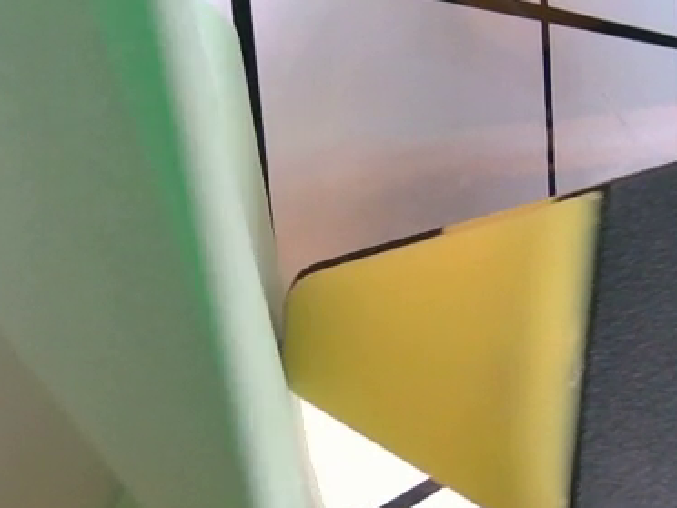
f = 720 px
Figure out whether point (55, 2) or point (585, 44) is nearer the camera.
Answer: Point (55, 2).
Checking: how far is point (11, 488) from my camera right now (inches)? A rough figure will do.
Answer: 3 inches.
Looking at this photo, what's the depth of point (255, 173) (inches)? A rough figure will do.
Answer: 4 inches.
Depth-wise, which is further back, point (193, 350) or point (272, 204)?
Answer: Point (272, 204).
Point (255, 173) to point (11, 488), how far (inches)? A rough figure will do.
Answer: 2 inches.
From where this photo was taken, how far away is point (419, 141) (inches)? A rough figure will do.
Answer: 6 inches.
